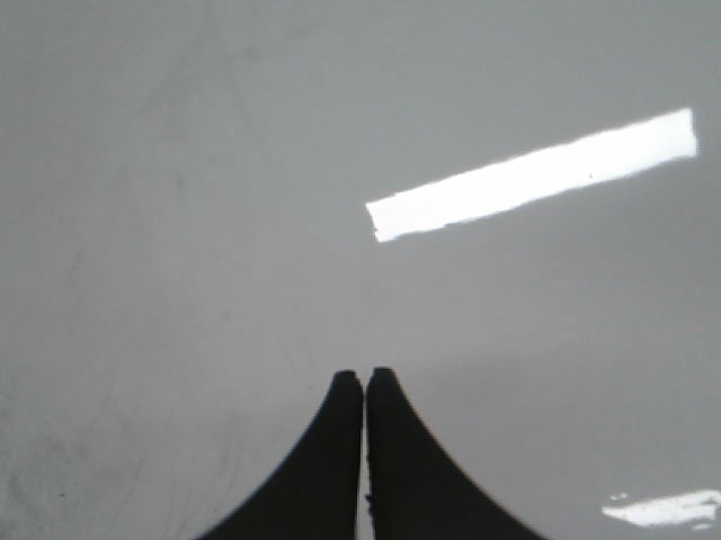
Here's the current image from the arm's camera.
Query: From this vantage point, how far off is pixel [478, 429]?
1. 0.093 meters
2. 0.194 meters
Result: 2. 0.194 meters
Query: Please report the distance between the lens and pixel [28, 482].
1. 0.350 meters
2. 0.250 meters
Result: 2. 0.250 meters
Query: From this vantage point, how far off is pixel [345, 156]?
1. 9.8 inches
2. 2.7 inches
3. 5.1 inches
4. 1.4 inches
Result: 1. 9.8 inches
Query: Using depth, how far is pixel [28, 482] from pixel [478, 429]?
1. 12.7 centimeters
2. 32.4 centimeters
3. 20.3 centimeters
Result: 3. 20.3 centimeters
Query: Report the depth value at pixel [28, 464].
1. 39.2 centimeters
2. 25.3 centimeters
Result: 2. 25.3 centimeters
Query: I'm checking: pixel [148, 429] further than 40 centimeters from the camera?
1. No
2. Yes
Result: 1. No
